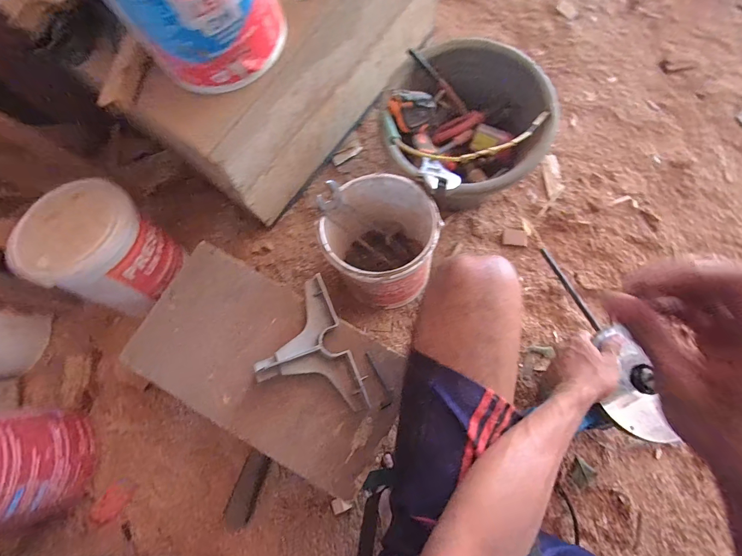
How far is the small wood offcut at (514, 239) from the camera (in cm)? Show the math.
Endpoints: (501, 237), (528, 237)
True size ≈ 5.4 cm
Size in the image = 528 − 501 = 27 px
Focal length ≈ 350 px
Depth = focal length × true size ÷ size in the image = 350 × 5.4 ÷ 27 = 70.0 cm
